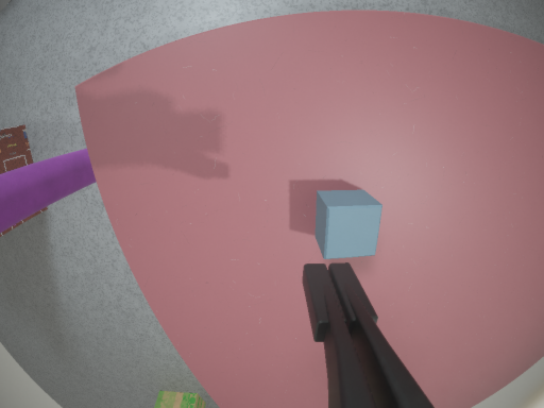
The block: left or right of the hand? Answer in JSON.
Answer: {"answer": "right"}
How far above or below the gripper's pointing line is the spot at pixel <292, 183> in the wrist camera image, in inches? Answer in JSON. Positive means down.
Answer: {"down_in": -0.6}
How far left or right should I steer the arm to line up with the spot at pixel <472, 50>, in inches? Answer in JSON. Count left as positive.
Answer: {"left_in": -6.5}
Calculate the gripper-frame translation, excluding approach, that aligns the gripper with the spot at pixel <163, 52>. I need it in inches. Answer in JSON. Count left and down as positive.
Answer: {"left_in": 4.1, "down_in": -4.8}
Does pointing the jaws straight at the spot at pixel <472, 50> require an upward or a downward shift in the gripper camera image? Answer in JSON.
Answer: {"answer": "up"}
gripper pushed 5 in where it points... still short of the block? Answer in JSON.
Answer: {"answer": false}
